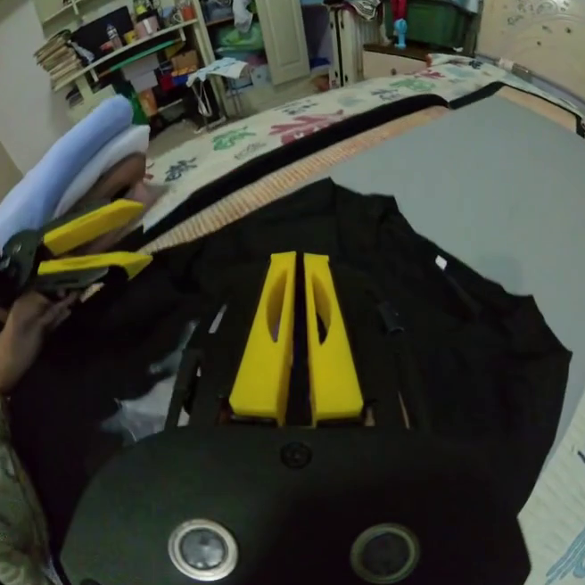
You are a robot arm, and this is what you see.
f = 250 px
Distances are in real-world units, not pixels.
Straight-line distance, point [382, 216] to point [511, 392]: 13.1 in.
Of point [511, 392] and point [382, 216], the one nearer the lens is point [511, 392].
Between point [223, 55] and point [313, 156], the nearer to the camera turns out to be point [313, 156].
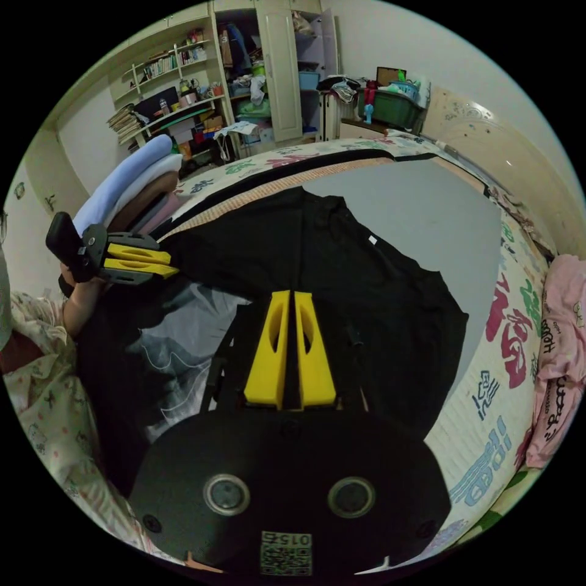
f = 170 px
Straight-line distance, point [199, 321] to point [272, 144]: 142.5 in.
Of point [207, 164] and point [364, 221], the one nearer the lens is point [364, 221].
Between point [255, 287] and point [272, 144], the nearer to the camera turns out to be point [255, 287].
